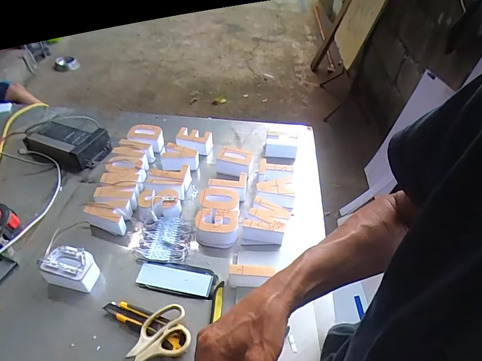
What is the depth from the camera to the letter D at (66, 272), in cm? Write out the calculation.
Opposite edges: (39, 269), (100, 269)
True span across the view ~ 11.0 cm
Span in pixels = 100 - 39 = 61 px
Focal length ~ 330 px
Distance from the camera = focal length * true span / span in pixels = 330 * 11.0 / 61 = 59.5 cm
